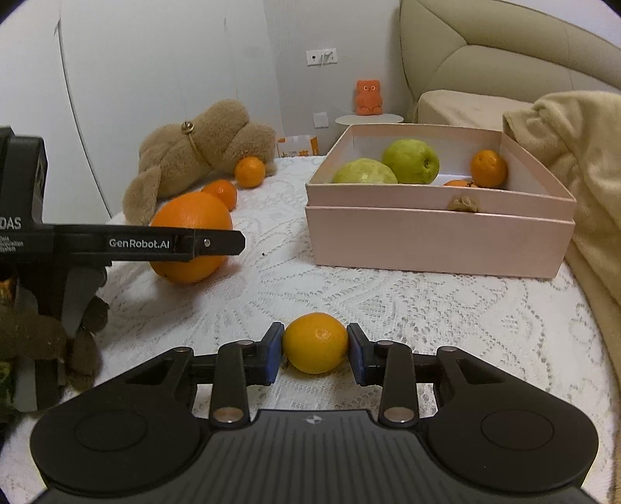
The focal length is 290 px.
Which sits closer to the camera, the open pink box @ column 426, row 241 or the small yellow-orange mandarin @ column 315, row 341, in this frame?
The small yellow-orange mandarin sits closer.

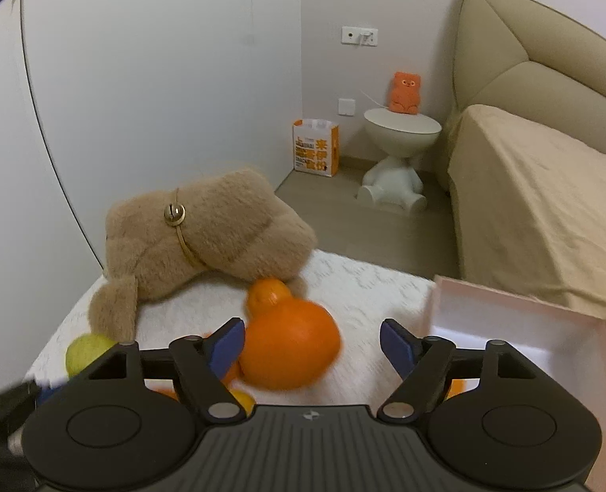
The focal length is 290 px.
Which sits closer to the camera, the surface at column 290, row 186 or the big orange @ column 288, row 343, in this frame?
The big orange @ column 288, row 343 sits closer.

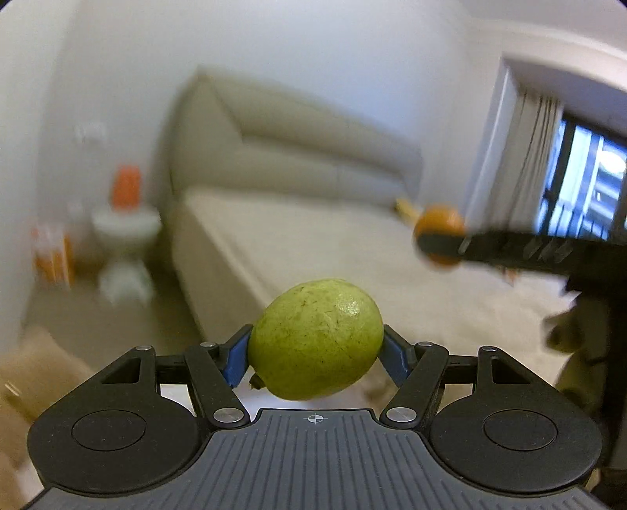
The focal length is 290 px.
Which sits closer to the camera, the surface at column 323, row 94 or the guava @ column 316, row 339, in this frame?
The guava @ column 316, row 339 sits closer.

